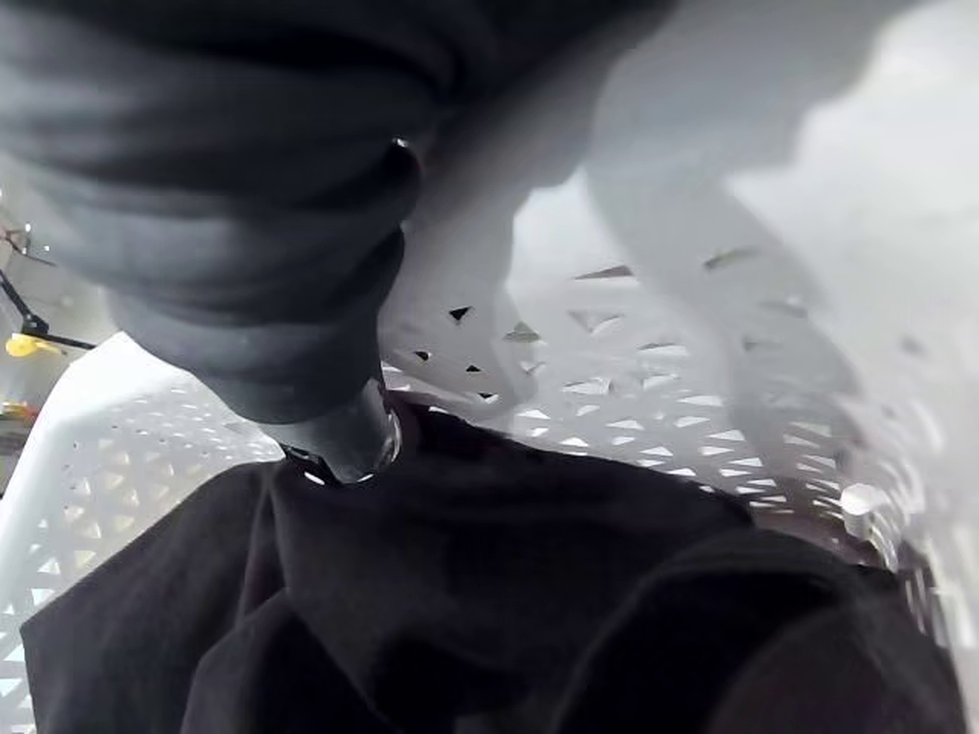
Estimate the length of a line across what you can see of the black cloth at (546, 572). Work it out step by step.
Physical span ≈ 22.4 cm
Opposite edges: (95, 572), (880, 572)
Span in the image = 880 - 95 = 785 px
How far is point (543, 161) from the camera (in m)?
0.06
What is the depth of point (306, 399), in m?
0.08
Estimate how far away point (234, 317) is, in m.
0.06
